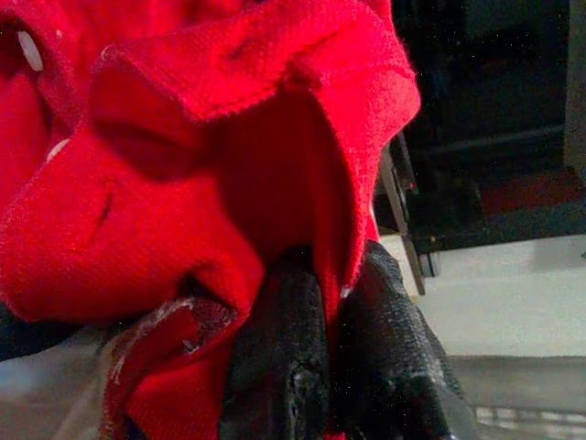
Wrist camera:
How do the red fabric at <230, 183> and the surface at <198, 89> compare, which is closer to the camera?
the surface at <198, 89>

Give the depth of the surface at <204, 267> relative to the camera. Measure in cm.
8.6 cm

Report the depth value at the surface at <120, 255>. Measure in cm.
8.2 cm

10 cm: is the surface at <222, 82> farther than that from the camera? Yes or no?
no

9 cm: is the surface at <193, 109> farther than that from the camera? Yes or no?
no

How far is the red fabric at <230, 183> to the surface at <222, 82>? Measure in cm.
3.1 cm

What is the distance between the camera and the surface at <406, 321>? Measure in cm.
6.1 cm

